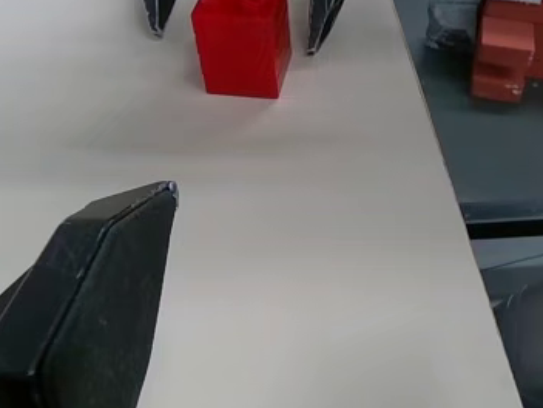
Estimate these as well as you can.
Q1. How far does the camera sit from the point at (23, 325)? Roughly is fine. Write numbers in words.
A1. seven centimetres

Q2. I'd like the distance from the camera to the point at (290, 159). Roughly is fine. Write numbers in words.
A2. twenty-two centimetres

Q3. Need depth of the point at (253, 96) from the camera. Roughly is fine. Write numbers in words.
A3. twenty-four centimetres

Q4. Compare the depth of the point at (363, 17) and the point at (59, 278); which is closer to the camera?
A4. the point at (59, 278)

Q5. How far back from the lens is the point at (411, 73)? Roughly is fine. Write numbers in words.
A5. twenty-five centimetres

Q6. What's the z-distance of the point at (176, 51) from the camera? Roughly is fine. Write numbers in words.
A6. twenty-seven centimetres

Q7. Between the point at (176, 51) and the point at (411, 73), how far is it? Roughly is fine. Write numbers in words.
A7. ten centimetres

